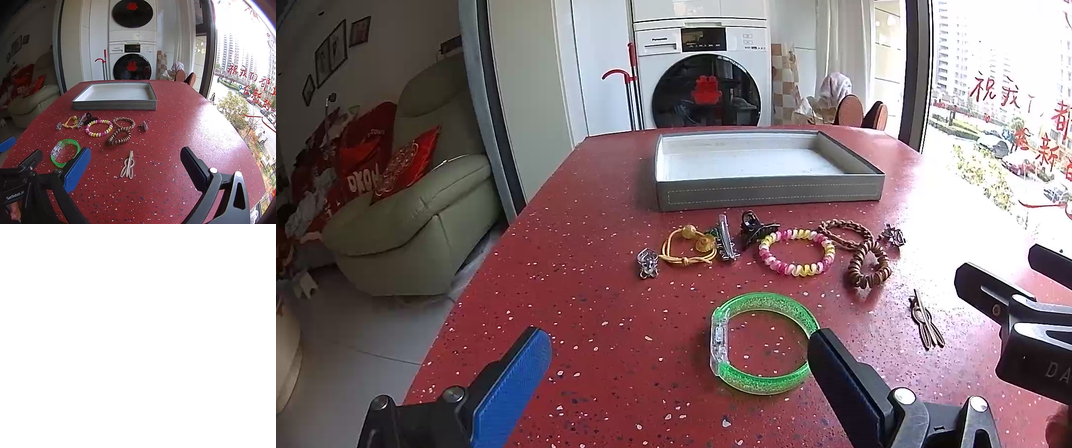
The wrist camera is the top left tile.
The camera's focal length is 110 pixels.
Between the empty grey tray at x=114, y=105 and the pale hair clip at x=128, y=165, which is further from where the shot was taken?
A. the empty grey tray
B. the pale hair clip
A. the empty grey tray
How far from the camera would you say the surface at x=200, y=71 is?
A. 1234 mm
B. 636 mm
A. 1234 mm
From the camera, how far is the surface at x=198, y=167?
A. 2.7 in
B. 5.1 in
A. 2.7 in
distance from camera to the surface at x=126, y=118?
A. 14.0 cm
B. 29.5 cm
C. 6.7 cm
B. 29.5 cm
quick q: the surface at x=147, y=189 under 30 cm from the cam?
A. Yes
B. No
A. Yes
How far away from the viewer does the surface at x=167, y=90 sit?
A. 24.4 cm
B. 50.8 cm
B. 50.8 cm
